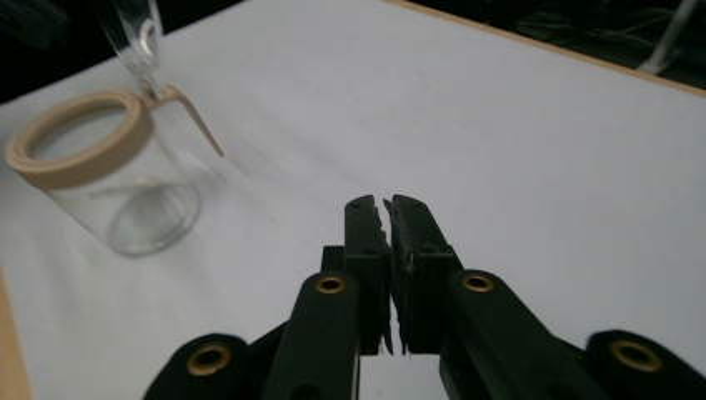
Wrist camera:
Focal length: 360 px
Report the depth value at pixel (463, 69). Tell me briefly. Close to 36.9 centimetres.
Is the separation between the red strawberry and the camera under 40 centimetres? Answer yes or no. I don't see a red strawberry.
What's the range from the camera to pixel (147, 97)? Tell me briefly. Maybe 23.9 centimetres.
Need the farther of pixel (238, 150) and the jar from the camera. Answer in a sentence. It's pixel (238, 150).
